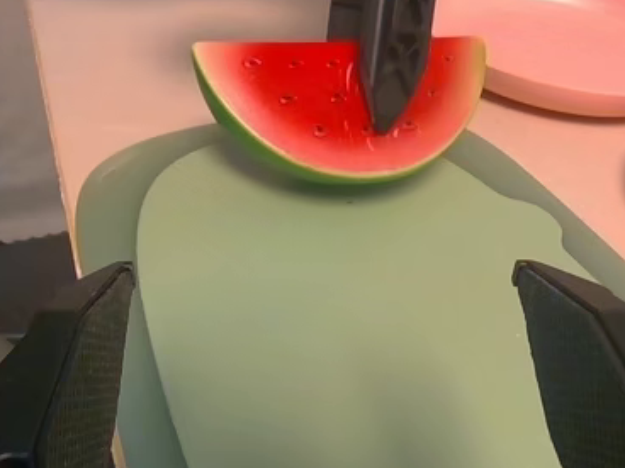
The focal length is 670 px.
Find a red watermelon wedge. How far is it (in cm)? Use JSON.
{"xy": [287, 97], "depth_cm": 28.4}
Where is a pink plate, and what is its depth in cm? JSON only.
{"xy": [578, 46], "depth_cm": 43.3}
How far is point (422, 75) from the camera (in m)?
0.291
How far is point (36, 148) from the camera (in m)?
1.082
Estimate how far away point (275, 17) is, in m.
0.443
